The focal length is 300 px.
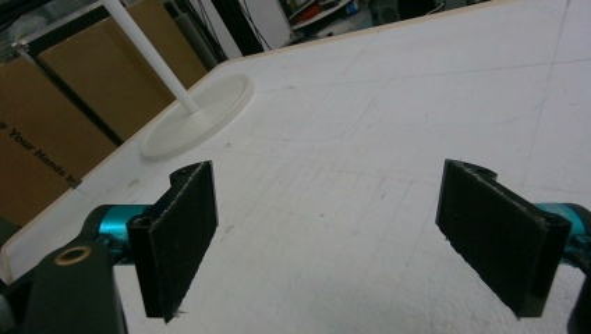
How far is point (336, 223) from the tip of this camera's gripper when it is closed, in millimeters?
99

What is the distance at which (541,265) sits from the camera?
0.06 metres

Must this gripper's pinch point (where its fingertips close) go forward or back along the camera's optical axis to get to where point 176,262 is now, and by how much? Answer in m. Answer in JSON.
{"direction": "back", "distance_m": 0.038}

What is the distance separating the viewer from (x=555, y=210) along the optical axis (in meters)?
0.07

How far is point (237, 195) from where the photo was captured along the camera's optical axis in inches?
11.07

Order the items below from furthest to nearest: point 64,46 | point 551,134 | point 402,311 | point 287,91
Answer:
point 64,46 > point 287,91 > point 551,134 > point 402,311

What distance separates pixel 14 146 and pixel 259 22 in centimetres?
169.4

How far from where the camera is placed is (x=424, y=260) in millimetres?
158

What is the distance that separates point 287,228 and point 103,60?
1821 mm

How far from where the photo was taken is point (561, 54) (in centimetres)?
22.4

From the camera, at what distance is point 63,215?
0.45m

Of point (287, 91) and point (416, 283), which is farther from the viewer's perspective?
point (287, 91)

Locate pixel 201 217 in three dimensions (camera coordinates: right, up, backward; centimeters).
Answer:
(-2.8, -1.5, -9.1)

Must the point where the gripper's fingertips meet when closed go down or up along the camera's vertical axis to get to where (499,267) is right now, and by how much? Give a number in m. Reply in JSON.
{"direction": "down", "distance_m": 0.019}

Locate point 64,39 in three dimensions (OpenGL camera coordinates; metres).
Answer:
(-1.159, 0.640, -1.513)

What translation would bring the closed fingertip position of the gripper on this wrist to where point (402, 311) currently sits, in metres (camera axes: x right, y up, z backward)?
(0.043, -0.063, -0.033)

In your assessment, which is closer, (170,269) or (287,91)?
(170,269)

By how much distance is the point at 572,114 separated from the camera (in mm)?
182

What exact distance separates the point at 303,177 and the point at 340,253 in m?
0.09

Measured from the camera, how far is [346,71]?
0.37 m

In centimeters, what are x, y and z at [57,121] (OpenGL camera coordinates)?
(-122.8, 23.2, -155.6)

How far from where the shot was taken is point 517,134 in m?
0.19

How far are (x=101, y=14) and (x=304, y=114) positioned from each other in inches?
71.27

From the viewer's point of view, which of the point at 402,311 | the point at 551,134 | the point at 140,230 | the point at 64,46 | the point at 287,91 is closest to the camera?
the point at 140,230

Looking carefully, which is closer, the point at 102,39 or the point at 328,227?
the point at 328,227

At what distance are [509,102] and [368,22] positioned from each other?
7.240 ft

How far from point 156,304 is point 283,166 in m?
0.22
